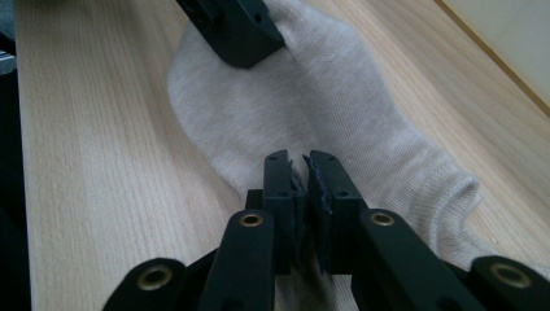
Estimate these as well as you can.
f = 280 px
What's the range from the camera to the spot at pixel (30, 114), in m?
0.129 m.
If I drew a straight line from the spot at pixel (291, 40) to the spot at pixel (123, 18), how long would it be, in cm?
12.8 cm
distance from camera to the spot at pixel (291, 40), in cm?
Its depth is about 8.2 cm.
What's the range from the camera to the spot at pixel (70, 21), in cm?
Its depth is about 15.8 cm.
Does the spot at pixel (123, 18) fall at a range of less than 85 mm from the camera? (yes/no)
No
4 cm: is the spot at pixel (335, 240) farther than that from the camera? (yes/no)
Yes
